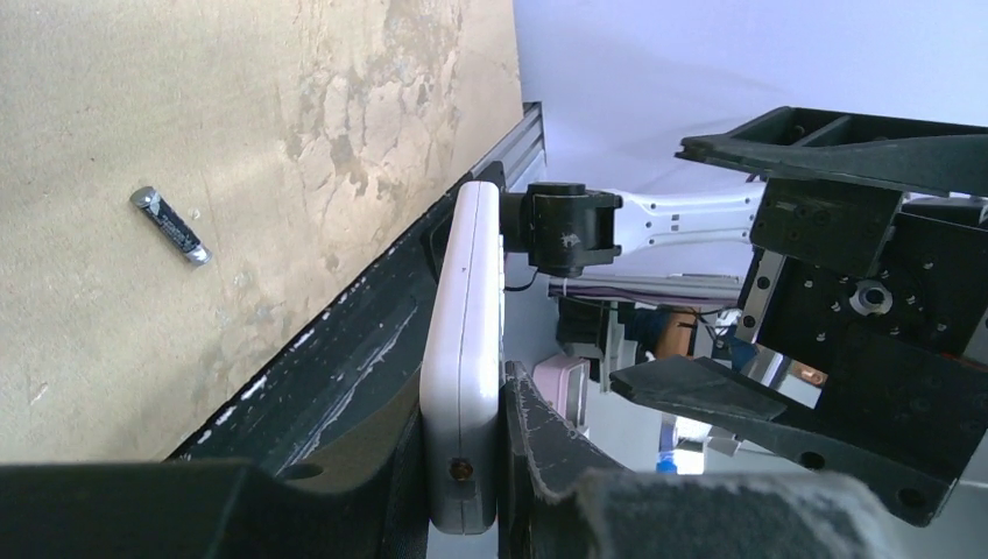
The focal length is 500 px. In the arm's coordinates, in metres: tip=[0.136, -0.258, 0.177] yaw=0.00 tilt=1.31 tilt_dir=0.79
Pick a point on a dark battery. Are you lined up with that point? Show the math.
Dark battery: at (170, 226)
Spot straight below the gripper: (99, 327)
Error right in the image ~ 0.026 m
Error up in the image ~ 0.043 m
Image right, in the arm's axes = (cos(yaw), sin(yaw)) = (cos(0.00), sin(0.00)) = (1.000, 0.000)
Image up, in the arm's axes = (-sin(yaw), cos(yaw)) = (0.000, 1.000)
Move = error right * image right + error up * image up = 0.026 * (1.000, 0.000) + 0.043 * (0.000, 1.000) = (0.026, 0.043) m
Goal = tip + move = (0.136, -0.258) + (0.026, 0.043) = (0.162, -0.215) m
Distance to move = sqrt(0.026**2 + 0.043**2) = 0.050 m
Lined up (within 0.02 m)? 0.050 >= 0.02, so no
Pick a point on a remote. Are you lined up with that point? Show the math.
Remote: at (466, 349)
Spot straight below the gripper: (99, 327)
Error right in the image ~ -0.038 m (measured in the arm's xy plane; from this camera angle, the point appears right of the landing spot)
Error up in the image ~ 0.014 m (measured in the arm's xy plane; from this camera angle, the point appears below the landing spot)
Image right, in the arm's axes = (cos(yaw), sin(yaw)) = (cos(0.00), sin(0.00)) = (1.000, 0.000)
Image up, in the arm's axes = (-sin(yaw), cos(yaw)) = (0.000, 1.000)
Move = error right * image right + error up * image up = -0.038 * (1.000, 0.000) + 0.014 * (0.000, 1.000) = (-0.038, 0.014) m
Goal = tip + move = (0.136, -0.258) + (-0.038, 0.014) = (0.098, -0.244) m
Distance to move = sqrt((-0.038)**2 + 0.014**2) = 0.040 m
Lined up (within 0.02 m)? 0.040 >= 0.02, so no
